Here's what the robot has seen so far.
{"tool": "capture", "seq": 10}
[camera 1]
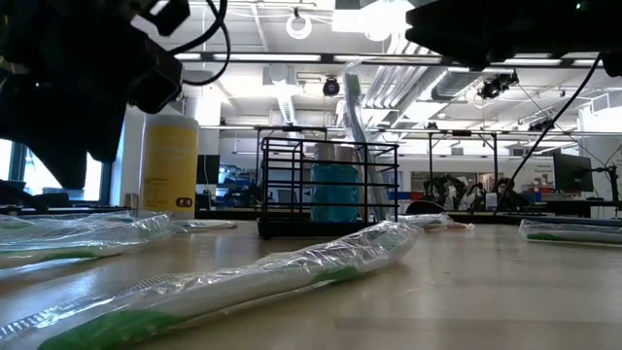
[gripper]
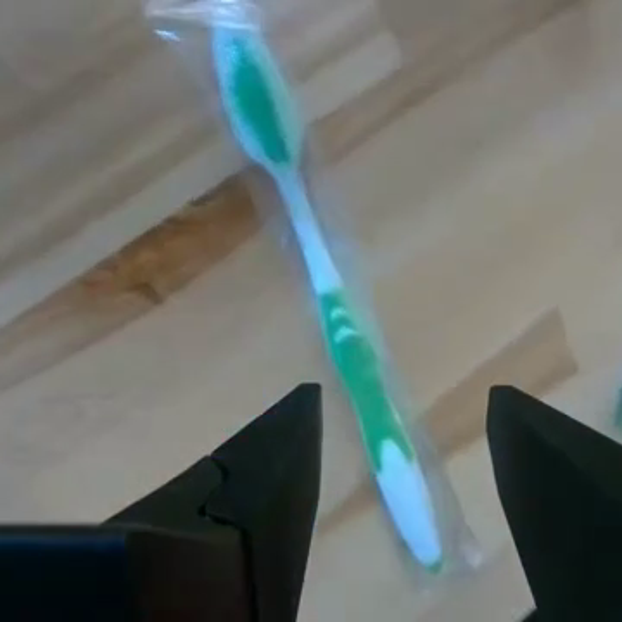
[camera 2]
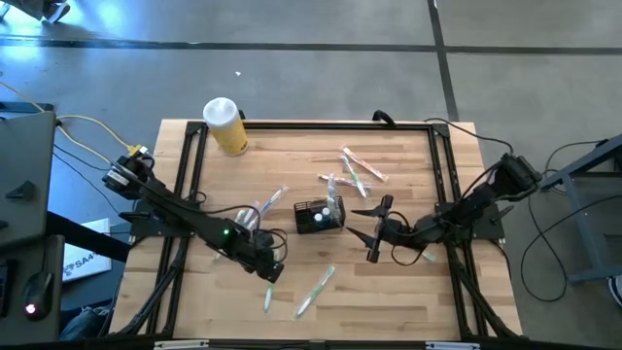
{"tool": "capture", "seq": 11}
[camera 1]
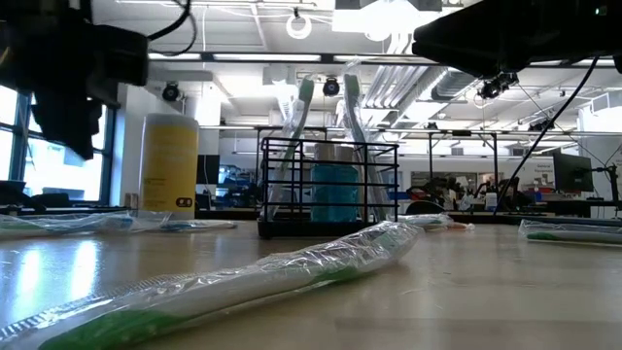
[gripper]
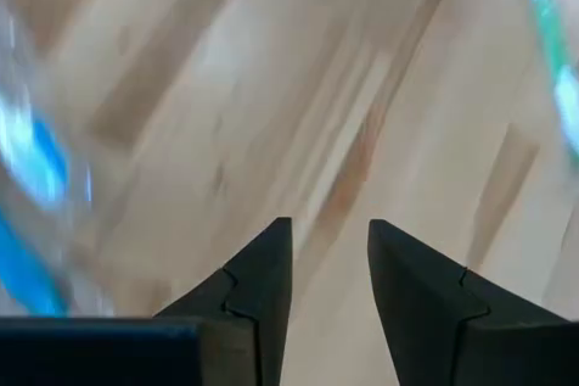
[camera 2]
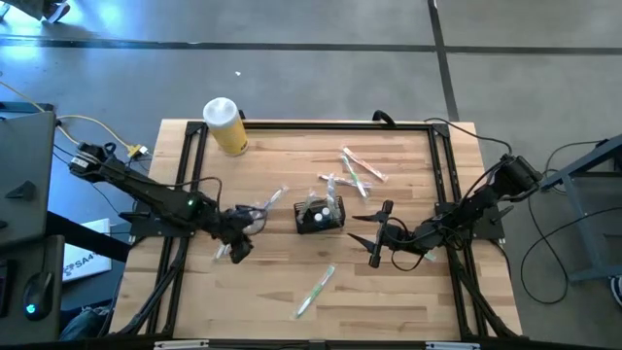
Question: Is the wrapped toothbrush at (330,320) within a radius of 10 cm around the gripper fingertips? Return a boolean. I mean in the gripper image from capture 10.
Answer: True

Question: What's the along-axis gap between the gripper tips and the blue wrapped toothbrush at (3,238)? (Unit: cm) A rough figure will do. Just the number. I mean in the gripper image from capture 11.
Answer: 3

